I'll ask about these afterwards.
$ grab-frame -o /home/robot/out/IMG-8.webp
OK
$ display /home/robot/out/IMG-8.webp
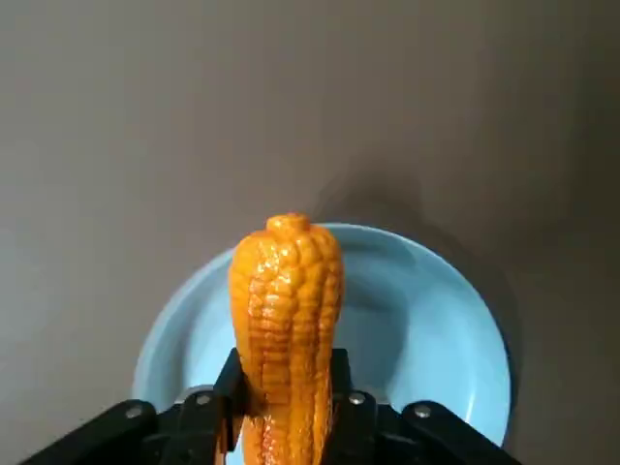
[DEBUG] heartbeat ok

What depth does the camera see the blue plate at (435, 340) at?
7.8 inches.
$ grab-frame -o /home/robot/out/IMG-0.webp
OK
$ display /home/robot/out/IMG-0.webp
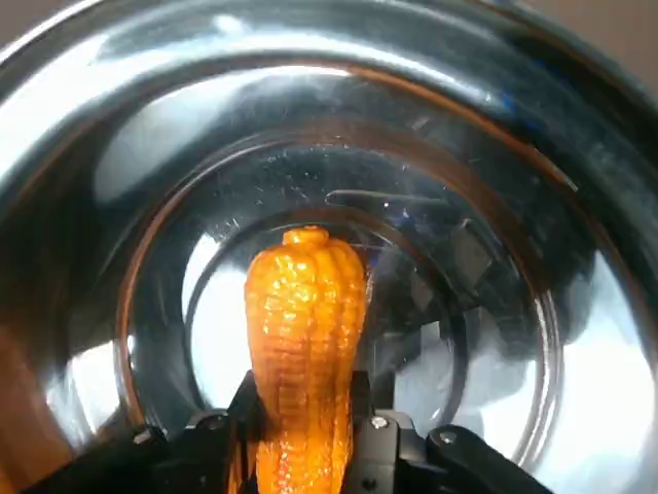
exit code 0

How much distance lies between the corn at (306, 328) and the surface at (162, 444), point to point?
1.9 inches.
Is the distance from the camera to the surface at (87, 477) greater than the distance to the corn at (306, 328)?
No.
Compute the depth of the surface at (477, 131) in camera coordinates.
6.0 inches.
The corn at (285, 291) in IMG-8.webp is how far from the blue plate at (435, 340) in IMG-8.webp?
4.4 inches.
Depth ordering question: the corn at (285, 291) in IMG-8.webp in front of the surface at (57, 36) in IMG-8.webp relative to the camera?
Yes.
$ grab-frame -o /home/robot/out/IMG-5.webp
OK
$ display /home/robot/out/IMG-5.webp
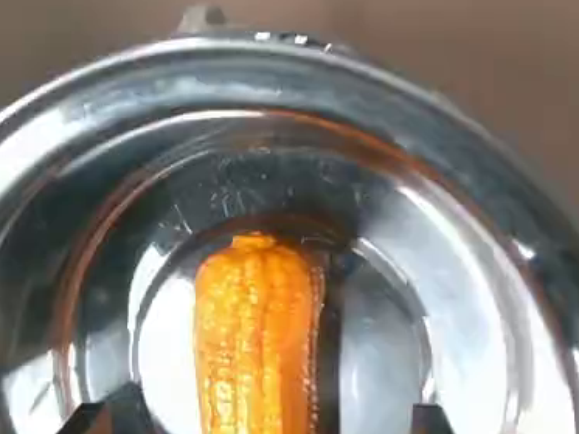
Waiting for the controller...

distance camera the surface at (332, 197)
9.3 inches.
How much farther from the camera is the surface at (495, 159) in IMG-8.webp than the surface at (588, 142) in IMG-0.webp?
2.8 inches.
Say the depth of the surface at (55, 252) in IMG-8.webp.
7.1 inches.
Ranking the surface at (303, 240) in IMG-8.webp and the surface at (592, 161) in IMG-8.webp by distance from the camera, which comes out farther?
The surface at (592, 161) in IMG-8.webp.
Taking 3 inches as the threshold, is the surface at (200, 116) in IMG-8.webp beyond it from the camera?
Yes.
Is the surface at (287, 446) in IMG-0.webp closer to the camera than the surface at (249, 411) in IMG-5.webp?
Yes.
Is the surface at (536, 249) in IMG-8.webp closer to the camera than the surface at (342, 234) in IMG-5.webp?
Yes.
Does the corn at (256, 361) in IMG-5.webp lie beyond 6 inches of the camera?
Yes.
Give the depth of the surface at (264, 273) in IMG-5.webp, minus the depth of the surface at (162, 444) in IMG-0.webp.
4.3 inches.
